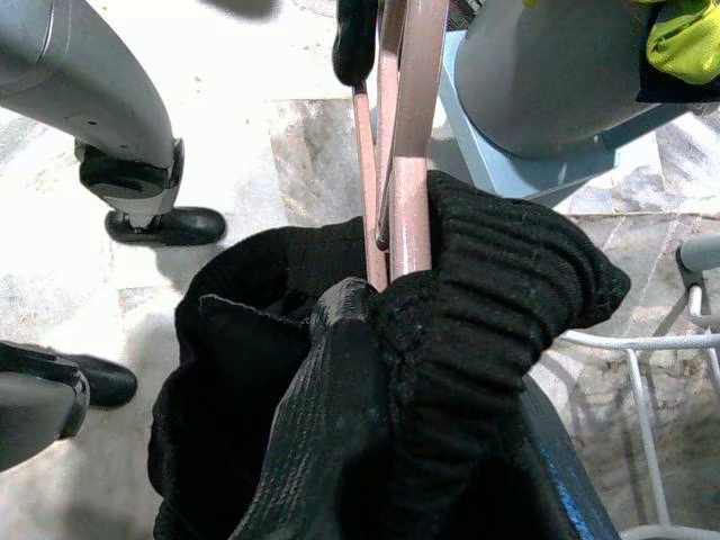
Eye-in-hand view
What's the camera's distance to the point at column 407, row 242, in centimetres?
8.1cm
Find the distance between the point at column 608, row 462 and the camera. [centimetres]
94.4cm
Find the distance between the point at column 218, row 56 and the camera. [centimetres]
85.4cm
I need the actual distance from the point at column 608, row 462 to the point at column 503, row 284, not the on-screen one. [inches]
43.0in
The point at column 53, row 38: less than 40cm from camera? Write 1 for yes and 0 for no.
1
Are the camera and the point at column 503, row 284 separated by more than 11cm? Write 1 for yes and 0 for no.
0
